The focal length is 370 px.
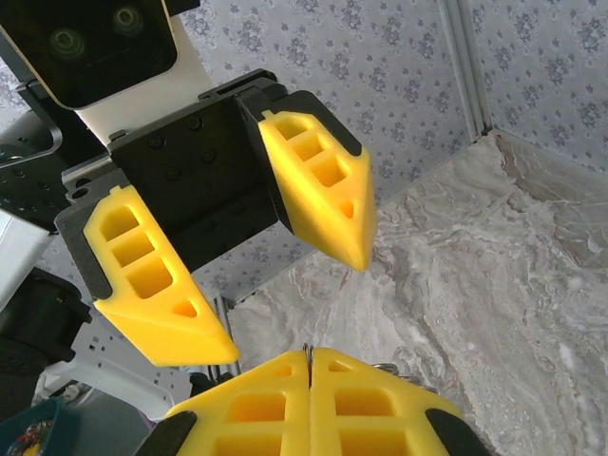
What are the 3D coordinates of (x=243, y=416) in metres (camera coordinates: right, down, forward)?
(-0.012, 0.037, 0.073)

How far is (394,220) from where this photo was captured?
2.527 feet

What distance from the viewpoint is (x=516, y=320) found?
1.733 ft

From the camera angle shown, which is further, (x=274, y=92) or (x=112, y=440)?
(x=112, y=440)

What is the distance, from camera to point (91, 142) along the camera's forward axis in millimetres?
226

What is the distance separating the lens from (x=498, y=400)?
0.475 m

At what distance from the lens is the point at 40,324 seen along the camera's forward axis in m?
0.386

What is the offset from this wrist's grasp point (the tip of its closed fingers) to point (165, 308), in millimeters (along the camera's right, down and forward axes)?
(-39, -14, 7)

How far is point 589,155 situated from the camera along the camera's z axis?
0.632 m

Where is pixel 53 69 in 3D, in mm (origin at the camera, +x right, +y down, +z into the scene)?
(-78, -49, 114)

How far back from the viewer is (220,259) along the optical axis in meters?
0.832

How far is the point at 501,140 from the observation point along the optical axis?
2.552 feet

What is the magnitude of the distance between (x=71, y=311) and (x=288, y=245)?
511 millimetres

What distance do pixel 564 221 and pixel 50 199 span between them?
68.1 centimetres

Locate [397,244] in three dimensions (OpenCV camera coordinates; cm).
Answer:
(18.1, 3.2, 72.7)

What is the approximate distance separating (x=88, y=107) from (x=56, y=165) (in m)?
0.104

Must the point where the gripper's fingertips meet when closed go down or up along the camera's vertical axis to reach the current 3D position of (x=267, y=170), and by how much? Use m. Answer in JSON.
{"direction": "up", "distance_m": 0.060}

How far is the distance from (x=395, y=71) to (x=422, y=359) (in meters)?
0.537

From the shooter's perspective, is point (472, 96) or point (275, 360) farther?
point (472, 96)

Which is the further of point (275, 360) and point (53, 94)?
point (53, 94)

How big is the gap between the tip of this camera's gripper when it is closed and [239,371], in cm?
66.5

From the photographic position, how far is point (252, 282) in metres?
0.898

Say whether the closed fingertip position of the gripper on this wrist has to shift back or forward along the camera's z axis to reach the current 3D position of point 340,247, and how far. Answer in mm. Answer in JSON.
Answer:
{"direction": "forward", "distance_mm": 32}

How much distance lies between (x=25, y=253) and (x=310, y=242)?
244mm

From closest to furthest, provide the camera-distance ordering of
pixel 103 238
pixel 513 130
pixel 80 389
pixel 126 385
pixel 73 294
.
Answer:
pixel 103 238 < pixel 73 294 < pixel 126 385 < pixel 513 130 < pixel 80 389

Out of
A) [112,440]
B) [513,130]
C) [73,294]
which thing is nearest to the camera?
[73,294]

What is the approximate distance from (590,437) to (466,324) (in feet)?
0.614
